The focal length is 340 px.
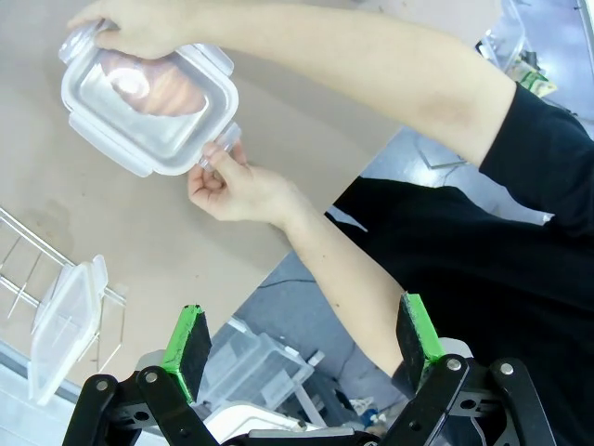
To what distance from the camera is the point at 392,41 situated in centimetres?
23.6

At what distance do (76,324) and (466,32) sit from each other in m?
0.83

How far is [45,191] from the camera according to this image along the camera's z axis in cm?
35.5

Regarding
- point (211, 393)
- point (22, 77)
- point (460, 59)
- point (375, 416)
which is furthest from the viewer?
point (375, 416)

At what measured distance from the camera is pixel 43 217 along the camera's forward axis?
0.36 m

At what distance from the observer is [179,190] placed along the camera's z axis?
44.1 cm

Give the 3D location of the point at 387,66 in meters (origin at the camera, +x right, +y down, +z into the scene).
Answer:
(0.074, -0.133, 0.247)

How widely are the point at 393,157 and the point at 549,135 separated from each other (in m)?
1.52

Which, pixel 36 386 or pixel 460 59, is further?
pixel 36 386

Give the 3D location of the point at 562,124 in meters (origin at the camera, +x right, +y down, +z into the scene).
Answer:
(0.245, -0.097, 0.231)

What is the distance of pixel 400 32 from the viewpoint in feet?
0.77

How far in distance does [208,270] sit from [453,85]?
0.41 m

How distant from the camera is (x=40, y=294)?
1.275 feet

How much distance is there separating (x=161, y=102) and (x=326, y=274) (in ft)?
0.94

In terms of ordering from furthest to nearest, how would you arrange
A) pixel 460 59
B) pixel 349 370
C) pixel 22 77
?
pixel 349 370, pixel 22 77, pixel 460 59

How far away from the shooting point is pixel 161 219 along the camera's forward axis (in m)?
0.44

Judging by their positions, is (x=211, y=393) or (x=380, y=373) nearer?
(x=211, y=393)

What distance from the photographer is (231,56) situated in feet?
1.33

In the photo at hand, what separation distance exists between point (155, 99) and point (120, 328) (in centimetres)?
34.3

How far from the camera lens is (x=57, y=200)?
0.37m

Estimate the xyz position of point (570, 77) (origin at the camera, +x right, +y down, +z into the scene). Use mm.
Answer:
(2352, -1312, 1987)

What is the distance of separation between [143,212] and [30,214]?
167 mm
